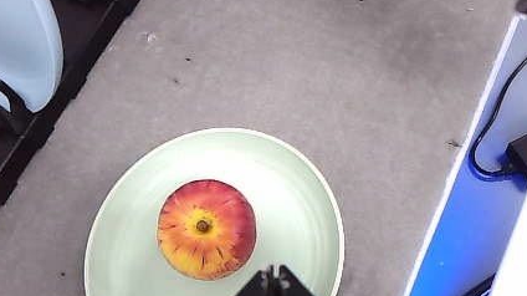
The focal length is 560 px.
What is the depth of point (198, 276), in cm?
42.1
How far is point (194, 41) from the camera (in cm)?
53.2
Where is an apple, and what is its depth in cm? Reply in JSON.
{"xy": [205, 223], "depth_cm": 40.7}
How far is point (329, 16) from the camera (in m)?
0.51
